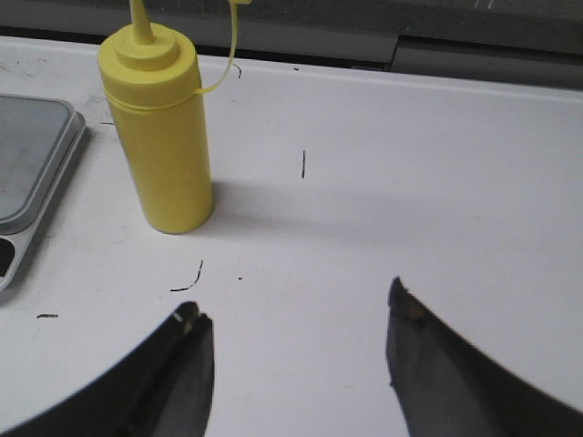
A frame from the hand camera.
**Question:** i need the depth for the surface at <254, 317>
(Unit: mm)
**Answer:** Approx. 358 millimeters.

**Question:** Quick one: depth of the surface at <536, 141>, in mm?
**Answer:** Approx. 510 millimeters.

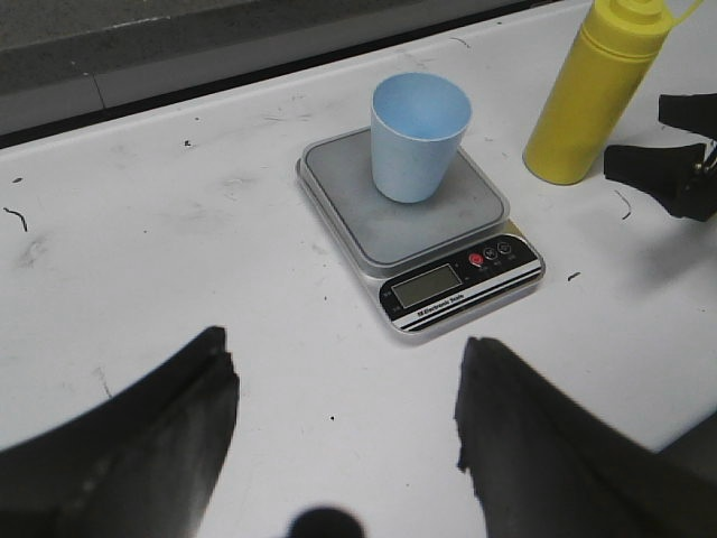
**Question:** i need the depth for the surface at <633, 363>
(Unit: mm)
**Answer:** Approx. 426 millimeters.

**Question:** Quick one: depth of the surface at <661, 133>, in mm?
**Answer:** Approx. 597 millimeters.

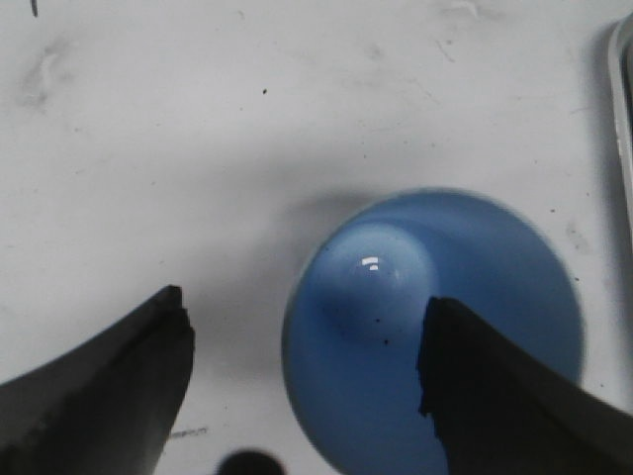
**Question:** i need the depth for the surface at <200, 155>
(Unit: mm)
**Answer:** Approx. 197 millimeters.

**Question:** Quick one: depth of the surface at <116, 147>, in mm?
**Answer:** Approx. 195 millimeters.

